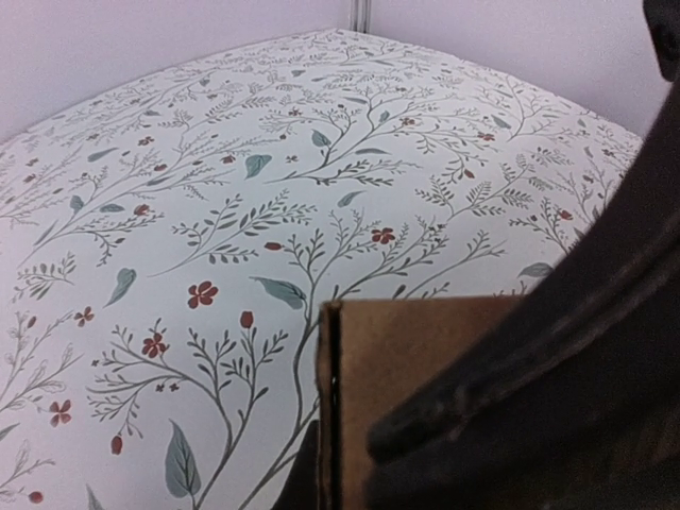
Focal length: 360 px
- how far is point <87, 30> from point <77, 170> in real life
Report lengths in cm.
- 26.3cm
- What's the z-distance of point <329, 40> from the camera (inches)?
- 22.2in
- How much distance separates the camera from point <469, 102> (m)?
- 0.371m
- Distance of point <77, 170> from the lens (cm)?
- 26.0cm
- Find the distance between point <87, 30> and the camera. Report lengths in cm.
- 34.6cm
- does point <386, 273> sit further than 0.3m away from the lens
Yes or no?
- no
